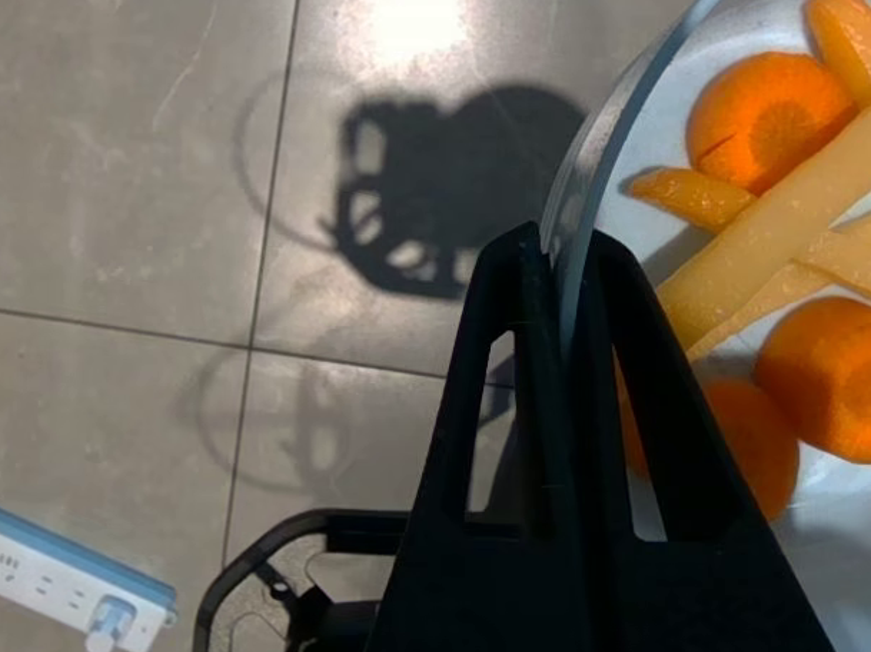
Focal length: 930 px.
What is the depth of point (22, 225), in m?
0.743
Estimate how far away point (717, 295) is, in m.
0.144
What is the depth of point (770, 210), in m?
0.143
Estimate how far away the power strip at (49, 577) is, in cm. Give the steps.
Actual size ≈ 6.4 cm
Edges: (35, 611), (66, 539)
Size in the image = sqrt((66 - 35)^2 + (611 - 539)^2) = 78 px
Distance = focal length * actual size / size in the image = 930 * 6.4 / 78 = 76.3 cm
